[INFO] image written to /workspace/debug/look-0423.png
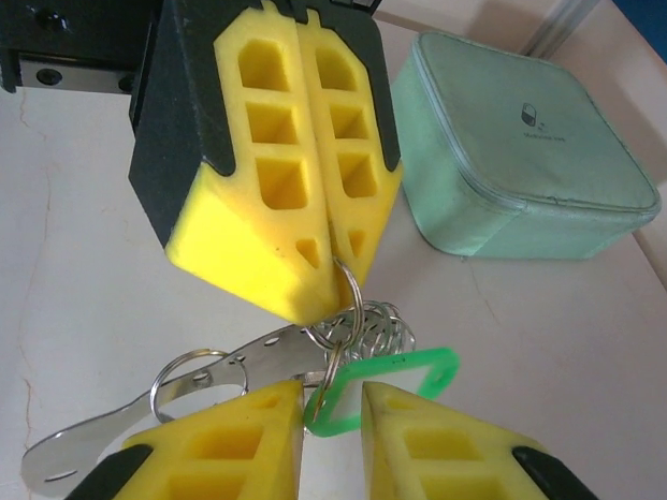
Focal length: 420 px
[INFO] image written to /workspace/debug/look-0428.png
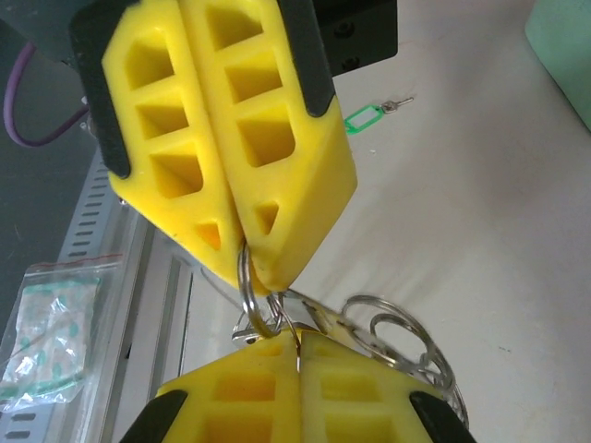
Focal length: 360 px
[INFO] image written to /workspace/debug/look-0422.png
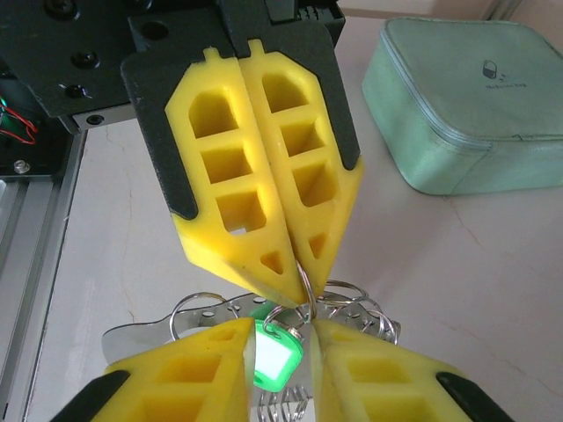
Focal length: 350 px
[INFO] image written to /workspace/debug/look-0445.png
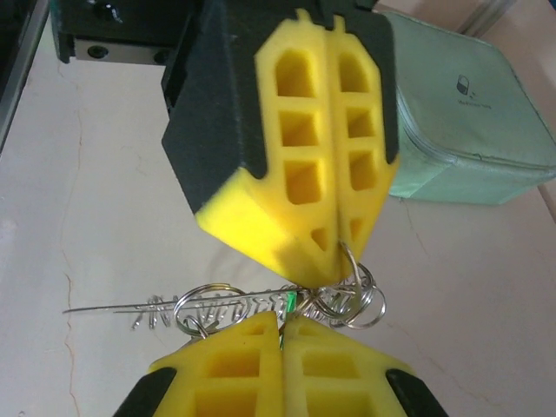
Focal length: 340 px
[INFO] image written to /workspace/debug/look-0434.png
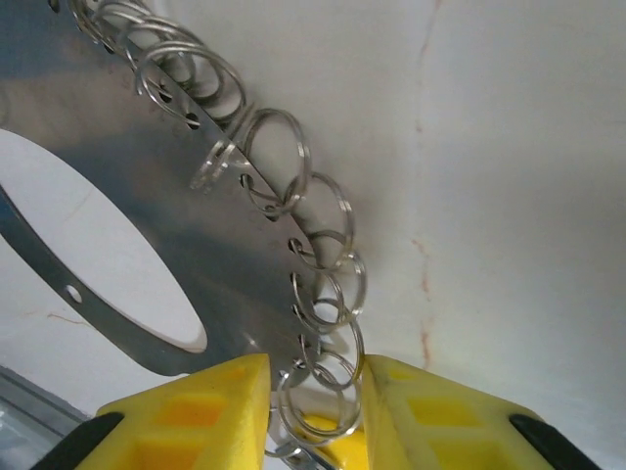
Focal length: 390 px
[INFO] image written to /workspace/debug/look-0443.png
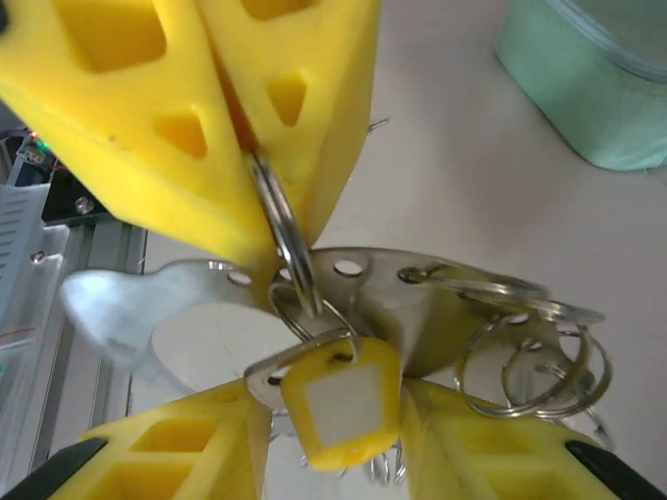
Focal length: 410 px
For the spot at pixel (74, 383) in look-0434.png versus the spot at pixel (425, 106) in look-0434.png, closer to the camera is the spot at pixel (425, 106) in look-0434.png.
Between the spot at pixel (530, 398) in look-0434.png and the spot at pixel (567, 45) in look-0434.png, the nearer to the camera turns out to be the spot at pixel (567, 45) in look-0434.png.
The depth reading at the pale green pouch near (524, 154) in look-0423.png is thirty-nine centimetres.
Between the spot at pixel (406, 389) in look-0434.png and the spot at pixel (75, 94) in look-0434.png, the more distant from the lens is the spot at pixel (75, 94) in look-0434.png.
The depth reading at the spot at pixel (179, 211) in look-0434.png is eleven centimetres.
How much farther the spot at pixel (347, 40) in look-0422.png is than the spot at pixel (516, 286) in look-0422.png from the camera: twenty-two centimetres.
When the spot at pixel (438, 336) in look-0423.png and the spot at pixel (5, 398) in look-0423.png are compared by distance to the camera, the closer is the spot at pixel (5, 398) in look-0423.png.
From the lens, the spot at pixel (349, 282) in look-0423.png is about nine centimetres away.
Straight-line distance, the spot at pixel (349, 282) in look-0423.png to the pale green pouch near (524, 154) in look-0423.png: thirty-six centimetres.
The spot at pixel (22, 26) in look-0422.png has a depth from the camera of eight centimetres.
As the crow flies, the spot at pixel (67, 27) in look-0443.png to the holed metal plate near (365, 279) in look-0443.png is five centimetres.
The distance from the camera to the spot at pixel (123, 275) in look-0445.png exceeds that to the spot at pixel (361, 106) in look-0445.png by eighteen centimetres.
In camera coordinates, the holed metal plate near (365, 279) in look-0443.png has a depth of seven centimetres.
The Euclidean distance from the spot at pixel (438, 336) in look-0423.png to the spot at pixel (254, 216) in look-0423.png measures thirty centimetres.
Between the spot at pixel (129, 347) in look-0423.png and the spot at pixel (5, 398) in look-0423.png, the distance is seven centimetres.
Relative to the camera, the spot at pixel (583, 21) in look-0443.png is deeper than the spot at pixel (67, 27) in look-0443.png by twenty-six centimetres.
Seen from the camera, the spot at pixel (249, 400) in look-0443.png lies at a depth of eight centimetres.
